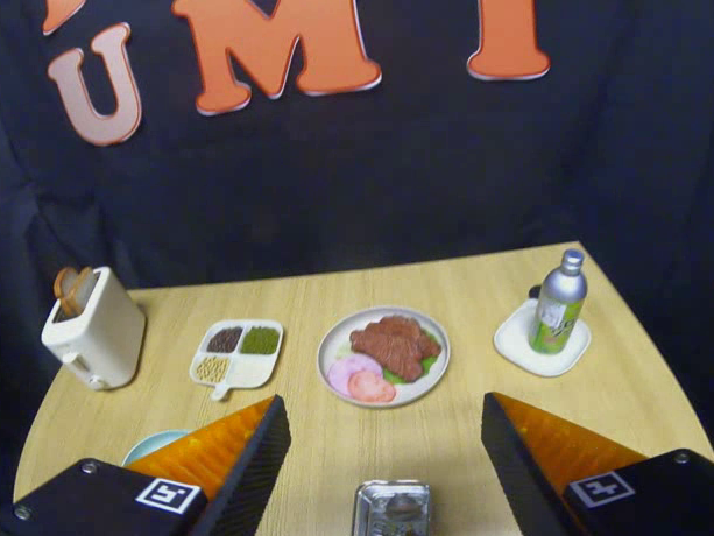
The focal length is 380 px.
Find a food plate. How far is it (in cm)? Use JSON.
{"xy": [382, 358], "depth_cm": 54.6}
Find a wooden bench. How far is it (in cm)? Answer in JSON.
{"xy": [654, 396], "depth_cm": 41.6}
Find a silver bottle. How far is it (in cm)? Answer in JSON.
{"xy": [558, 303], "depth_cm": 46.1}
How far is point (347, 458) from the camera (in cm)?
42.4
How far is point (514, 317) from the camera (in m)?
0.599
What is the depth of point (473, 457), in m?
0.406
